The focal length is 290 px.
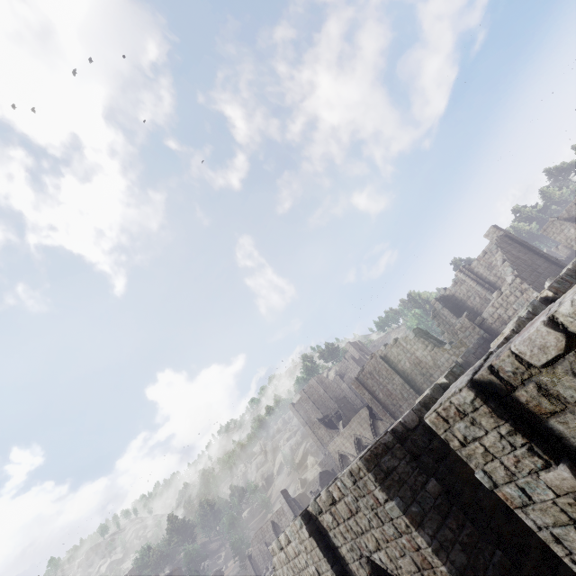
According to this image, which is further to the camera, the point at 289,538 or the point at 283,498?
the point at 283,498

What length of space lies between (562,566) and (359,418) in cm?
3008

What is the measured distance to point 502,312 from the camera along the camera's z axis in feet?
70.8

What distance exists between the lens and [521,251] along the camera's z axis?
2578 centimetres

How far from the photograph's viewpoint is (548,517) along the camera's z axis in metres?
4.12

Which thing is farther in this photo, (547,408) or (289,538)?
(289,538)

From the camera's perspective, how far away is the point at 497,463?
14.7ft

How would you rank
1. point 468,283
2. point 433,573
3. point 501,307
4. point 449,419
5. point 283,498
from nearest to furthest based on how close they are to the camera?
1. point 449,419
2. point 433,573
3. point 501,307
4. point 468,283
5. point 283,498

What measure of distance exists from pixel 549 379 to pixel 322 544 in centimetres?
957

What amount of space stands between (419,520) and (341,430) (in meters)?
36.4

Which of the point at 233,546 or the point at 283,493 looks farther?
the point at 233,546

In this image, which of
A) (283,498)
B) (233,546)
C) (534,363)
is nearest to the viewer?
(534,363)

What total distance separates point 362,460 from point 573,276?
27.6ft

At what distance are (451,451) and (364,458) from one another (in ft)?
9.62

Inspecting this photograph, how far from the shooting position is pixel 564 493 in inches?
151

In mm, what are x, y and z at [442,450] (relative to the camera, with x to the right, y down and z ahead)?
(4329, 4557, 8078)

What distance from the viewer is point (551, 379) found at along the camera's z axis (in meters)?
3.79

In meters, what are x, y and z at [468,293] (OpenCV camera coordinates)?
(19.87, 0.64, 31.72)

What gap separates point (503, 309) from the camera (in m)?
21.5

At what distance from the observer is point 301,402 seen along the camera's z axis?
66.1 m

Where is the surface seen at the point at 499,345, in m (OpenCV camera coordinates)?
(4.22, 1.14, 5.76)

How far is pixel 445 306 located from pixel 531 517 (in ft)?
106

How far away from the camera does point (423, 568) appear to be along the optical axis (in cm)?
624
